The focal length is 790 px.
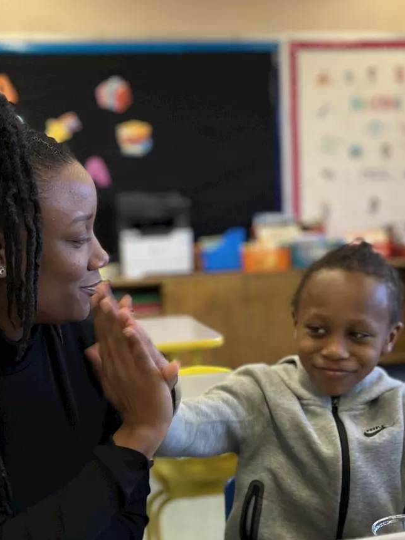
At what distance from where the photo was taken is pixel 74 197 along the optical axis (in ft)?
3.37

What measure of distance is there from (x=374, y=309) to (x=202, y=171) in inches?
144

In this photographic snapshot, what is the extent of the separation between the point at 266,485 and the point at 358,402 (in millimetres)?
208

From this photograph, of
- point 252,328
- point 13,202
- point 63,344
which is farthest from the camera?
point 252,328

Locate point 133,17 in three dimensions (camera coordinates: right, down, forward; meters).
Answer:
(-0.41, -1.49, 4.77)

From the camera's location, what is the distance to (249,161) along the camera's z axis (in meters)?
4.97

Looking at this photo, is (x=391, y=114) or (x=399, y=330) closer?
(x=399, y=330)

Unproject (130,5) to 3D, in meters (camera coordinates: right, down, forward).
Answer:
(-0.42, -1.55, 4.75)

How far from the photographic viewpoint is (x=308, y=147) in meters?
5.07

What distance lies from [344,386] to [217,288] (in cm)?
320

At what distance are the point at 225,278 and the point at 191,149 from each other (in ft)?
2.88

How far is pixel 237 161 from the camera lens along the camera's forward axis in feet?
16.2

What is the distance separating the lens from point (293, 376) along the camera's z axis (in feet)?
4.42

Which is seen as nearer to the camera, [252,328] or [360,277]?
[360,277]

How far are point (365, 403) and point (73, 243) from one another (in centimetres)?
58

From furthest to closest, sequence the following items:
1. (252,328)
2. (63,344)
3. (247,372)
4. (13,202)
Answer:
1. (252,328)
2. (247,372)
3. (63,344)
4. (13,202)

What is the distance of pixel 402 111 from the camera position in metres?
5.15

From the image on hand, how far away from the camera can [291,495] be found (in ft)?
4.25

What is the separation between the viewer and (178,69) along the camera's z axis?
483cm

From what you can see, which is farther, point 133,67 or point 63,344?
point 133,67

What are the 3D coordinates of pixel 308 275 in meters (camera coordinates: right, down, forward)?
(0.19, 0.01, 1.39)

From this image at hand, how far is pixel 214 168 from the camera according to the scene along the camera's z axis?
491 centimetres

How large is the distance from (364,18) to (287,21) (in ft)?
1.66
